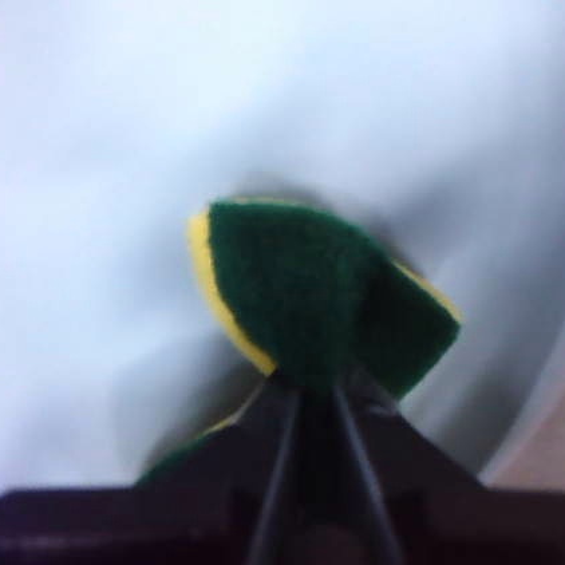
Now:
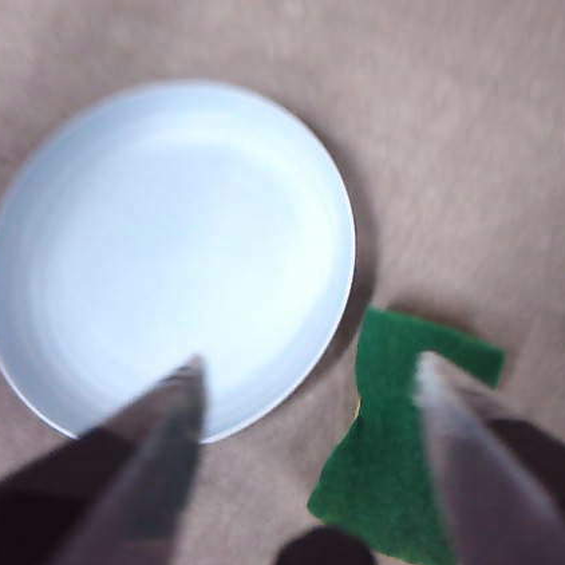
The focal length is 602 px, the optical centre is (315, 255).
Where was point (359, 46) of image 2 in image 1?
out of view
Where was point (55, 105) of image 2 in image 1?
out of view
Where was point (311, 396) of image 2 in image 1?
hidden
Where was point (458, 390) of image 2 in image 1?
on the gripper
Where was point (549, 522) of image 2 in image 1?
on the gripper
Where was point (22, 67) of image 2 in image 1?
out of view
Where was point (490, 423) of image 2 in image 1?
on the gripper
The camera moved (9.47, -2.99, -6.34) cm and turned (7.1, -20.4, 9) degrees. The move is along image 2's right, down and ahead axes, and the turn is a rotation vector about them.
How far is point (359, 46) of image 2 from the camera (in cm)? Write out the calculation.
Same point in image 1: out of view, so can't triangulate
Depth: about 37.0 cm
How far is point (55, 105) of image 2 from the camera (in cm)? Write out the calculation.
Same point in image 1: out of view, so can't triangulate
Depth: about 38.2 cm
